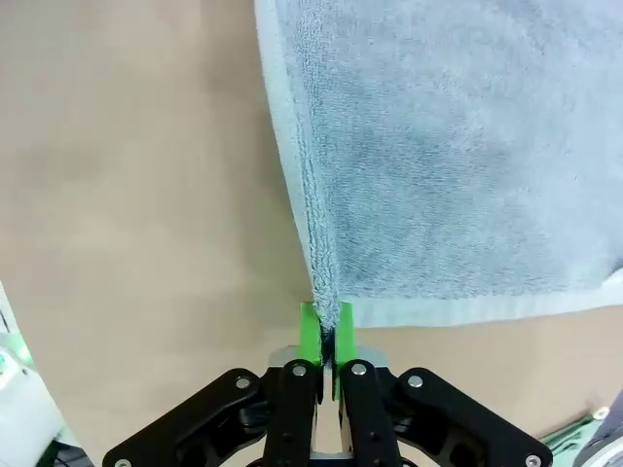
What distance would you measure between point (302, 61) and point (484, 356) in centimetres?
21.1

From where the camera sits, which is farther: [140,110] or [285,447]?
[140,110]

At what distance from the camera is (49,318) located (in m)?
0.176

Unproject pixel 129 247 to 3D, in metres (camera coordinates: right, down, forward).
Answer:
(-0.093, 0.003, 0.163)

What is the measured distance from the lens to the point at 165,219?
15.9cm

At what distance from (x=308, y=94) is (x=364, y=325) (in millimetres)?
119

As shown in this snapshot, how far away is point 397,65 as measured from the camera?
0.137 metres

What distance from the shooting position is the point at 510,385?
0.232m

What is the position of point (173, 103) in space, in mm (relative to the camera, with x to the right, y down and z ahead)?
(-61, -60, 138)

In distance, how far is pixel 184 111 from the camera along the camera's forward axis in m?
0.140

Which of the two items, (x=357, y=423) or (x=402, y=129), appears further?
(x=402, y=129)

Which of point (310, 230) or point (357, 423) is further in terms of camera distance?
point (310, 230)

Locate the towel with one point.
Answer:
(458, 146)

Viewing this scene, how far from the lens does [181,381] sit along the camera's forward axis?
0.201m

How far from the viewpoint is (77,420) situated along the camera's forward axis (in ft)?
0.709

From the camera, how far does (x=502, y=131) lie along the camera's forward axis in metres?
0.151

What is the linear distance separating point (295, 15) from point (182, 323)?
164 mm

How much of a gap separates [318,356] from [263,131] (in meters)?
0.095
